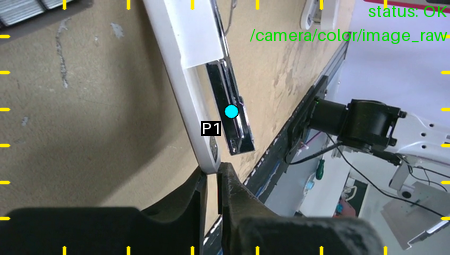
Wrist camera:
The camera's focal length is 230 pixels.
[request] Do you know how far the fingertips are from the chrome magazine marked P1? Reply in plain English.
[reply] About 4.2 cm.
